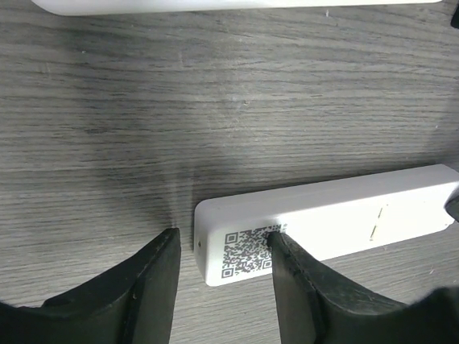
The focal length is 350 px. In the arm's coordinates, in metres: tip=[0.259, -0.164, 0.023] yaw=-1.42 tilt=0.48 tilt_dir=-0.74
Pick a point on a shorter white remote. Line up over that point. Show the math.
Shorter white remote: pixel (345, 217)
Going straight down, the gripper lands at: (222, 236)
Error right in the image ~ 0.056 m
Error up in the image ~ 0.002 m
Image right, in the arm's axes = (cos(yaw), sin(yaw)) = (cos(-1.42), sin(-1.42)) = (0.150, -0.989)
Image up, in the arm's axes = (-sin(yaw), cos(yaw)) = (0.989, 0.150)
Move = error right * image right + error up * image up = 0.056 * (0.150, -0.989) + 0.002 * (0.989, 0.150) = (0.010, -0.055) m
Target = tip + move = (0.259, -0.164) + (0.010, -0.055) = (0.269, -0.219) m
Length of the move = sqrt(0.010**2 + (-0.055)**2) = 0.056 m
Lined up before the move (within 0.02 m)? 0.056 >= 0.02, so no
